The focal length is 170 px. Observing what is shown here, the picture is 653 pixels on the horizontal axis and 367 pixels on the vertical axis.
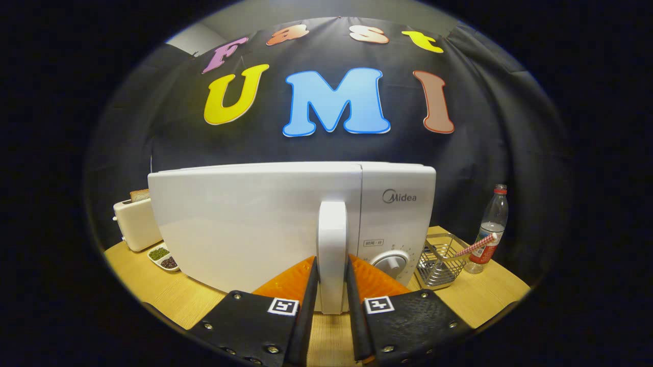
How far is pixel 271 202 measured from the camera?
0.13m

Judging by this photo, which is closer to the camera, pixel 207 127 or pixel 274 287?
pixel 274 287

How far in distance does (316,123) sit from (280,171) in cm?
42.6

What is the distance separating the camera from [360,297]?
74mm

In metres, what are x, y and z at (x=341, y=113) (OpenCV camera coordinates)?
(0.032, -0.276, 0.471)

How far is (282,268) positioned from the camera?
0.454 ft

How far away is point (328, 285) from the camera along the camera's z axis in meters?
0.12

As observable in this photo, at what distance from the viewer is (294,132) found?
1.624 feet

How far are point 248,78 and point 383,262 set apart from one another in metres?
0.77

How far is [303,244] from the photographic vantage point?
0.435 ft

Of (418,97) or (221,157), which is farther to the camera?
(221,157)

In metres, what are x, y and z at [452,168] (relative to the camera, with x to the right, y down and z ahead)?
(0.409, -0.084, 0.452)

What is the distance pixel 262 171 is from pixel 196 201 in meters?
0.09

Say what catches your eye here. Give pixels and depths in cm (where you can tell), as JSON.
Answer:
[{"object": "bread slice", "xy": [139, 193]}, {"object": "wire basket", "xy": [437, 265]}, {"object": "red-and-white striped stick", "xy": [477, 246]}, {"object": "wooden table", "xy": [153, 290]}, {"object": "tall white handle", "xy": [332, 229], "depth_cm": 10.7}, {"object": "cream toaster", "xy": [135, 224]}]

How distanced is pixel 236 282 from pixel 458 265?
337 mm

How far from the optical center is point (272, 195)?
0.411 feet

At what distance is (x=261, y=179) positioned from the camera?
0.405ft

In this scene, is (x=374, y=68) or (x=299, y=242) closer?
(x=299, y=242)
